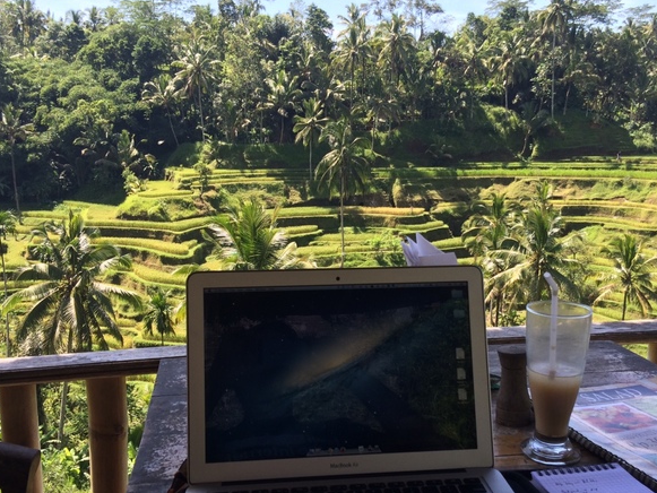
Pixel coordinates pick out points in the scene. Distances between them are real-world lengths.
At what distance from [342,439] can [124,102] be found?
74.1ft

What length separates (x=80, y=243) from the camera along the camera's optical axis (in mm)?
13099

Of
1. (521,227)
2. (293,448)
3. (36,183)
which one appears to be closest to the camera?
(293,448)

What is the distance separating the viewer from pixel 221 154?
22.5 metres

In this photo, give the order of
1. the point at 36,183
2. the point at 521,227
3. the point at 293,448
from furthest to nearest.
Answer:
the point at 36,183
the point at 521,227
the point at 293,448

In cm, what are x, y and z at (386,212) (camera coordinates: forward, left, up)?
(2222, -198, 118)

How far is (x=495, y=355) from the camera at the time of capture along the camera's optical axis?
1215 millimetres

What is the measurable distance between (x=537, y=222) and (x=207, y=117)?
12642mm

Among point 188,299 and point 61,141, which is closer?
point 188,299

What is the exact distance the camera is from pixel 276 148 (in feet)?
75.0

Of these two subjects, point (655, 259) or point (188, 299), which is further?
point (655, 259)

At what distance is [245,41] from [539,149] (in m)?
11.1

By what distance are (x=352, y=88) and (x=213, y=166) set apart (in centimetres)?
548

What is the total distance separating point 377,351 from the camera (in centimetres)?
74

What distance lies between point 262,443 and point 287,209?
21.2 m

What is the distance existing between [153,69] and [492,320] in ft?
46.3

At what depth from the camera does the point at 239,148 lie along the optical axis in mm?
22626

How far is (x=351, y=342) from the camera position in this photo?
0.73 metres

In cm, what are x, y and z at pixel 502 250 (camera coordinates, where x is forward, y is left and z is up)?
(1596, -432, -10)

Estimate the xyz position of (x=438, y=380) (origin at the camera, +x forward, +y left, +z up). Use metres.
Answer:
(0.74, -0.13, -0.15)

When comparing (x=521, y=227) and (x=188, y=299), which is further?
(x=521, y=227)

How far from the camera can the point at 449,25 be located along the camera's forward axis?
23098 mm

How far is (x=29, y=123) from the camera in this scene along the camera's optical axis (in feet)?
64.5
